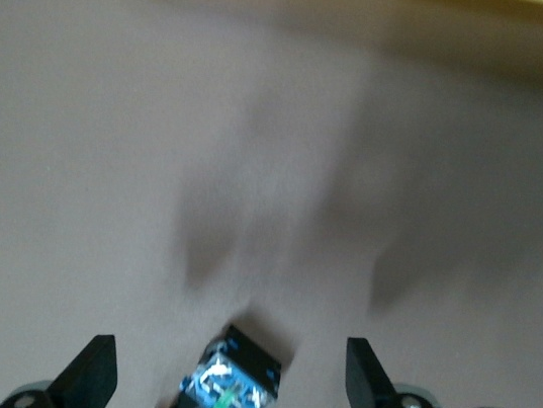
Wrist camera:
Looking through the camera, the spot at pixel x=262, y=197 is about 18 cm away.
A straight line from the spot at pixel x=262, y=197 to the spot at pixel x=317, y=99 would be 5 cm long.
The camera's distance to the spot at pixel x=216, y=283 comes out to 19 cm.
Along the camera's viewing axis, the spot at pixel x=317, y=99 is 17 cm out.
